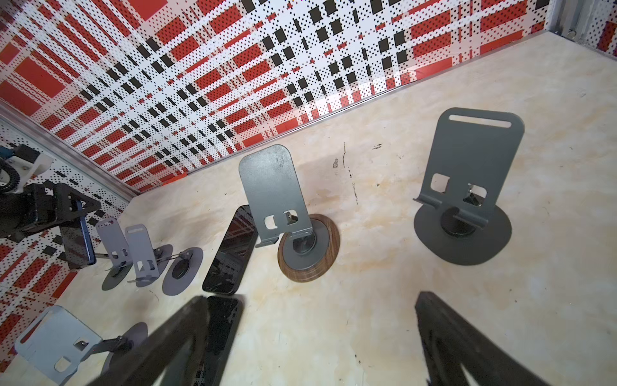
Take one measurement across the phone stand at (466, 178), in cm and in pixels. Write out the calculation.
True size ≈ 13.7 cm
Edge pixels: (456, 263), (475, 109)
Size in the image = √((475 − 456)² + (263 − 109)²) = 155 px
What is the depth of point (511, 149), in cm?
15.4
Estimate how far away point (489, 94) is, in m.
0.329
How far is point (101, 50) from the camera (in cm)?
46.8
